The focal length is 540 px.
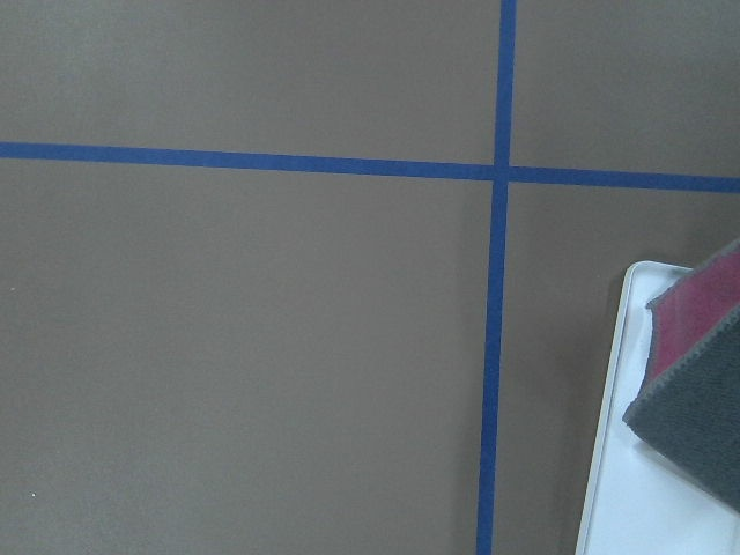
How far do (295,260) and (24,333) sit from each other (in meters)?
0.179

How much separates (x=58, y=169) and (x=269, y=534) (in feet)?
0.883

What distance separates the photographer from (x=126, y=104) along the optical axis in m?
0.342

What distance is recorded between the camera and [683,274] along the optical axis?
341 millimetres

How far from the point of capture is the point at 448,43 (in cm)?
34.4

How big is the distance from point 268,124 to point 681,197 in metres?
0.268

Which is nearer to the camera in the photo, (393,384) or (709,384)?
(709,384)

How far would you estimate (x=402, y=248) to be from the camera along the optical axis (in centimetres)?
34.4

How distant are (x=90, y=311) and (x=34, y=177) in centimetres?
9.3

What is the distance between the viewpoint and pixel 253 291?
0.343 metres

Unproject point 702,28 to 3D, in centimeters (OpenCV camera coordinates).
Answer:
(21.4, -16.3, 34.4)

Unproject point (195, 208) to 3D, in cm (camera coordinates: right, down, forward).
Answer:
(-11.1, -4.6, 34.3)

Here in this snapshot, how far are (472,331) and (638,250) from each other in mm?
119

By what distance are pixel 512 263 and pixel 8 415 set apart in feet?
1.104

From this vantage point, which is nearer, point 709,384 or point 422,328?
point 709,384

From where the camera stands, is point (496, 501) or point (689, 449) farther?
point (496, 501)

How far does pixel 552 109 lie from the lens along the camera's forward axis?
34.4 centimetres

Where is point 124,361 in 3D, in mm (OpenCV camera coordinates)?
(-157, 51, 342)

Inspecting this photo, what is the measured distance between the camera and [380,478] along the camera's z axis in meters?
0.343

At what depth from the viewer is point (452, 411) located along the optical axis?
0.344m

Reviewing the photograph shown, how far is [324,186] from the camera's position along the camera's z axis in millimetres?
343
